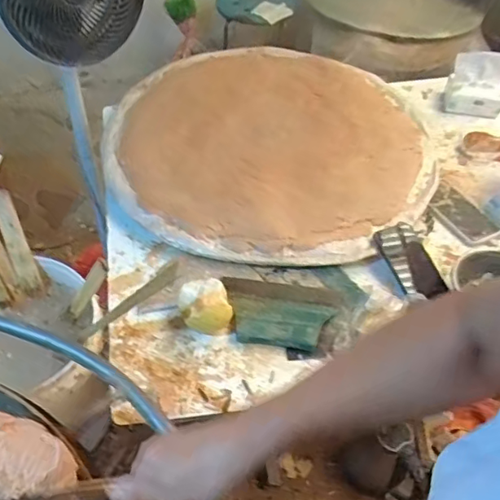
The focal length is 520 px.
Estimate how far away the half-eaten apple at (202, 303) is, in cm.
81.9
